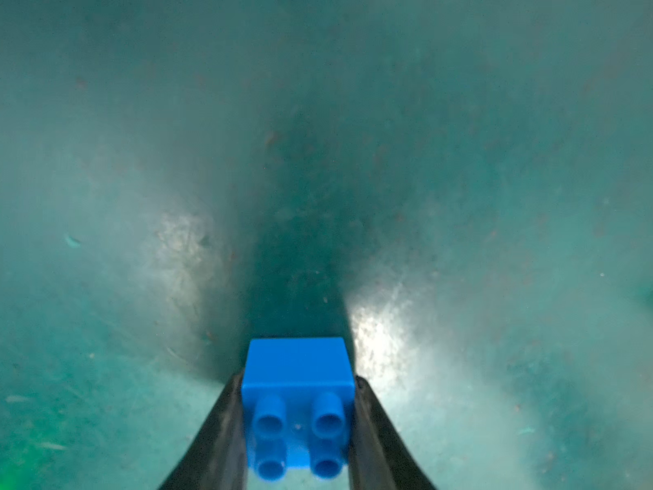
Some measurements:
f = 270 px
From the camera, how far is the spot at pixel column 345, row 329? around 9.3 centimetres
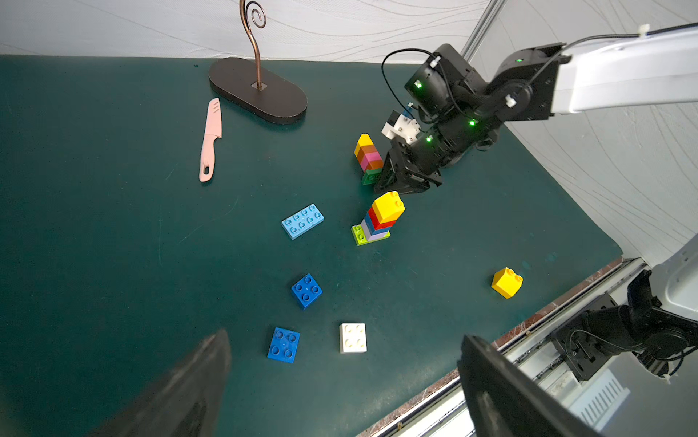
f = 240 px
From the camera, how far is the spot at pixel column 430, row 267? around 42.0 centimetres
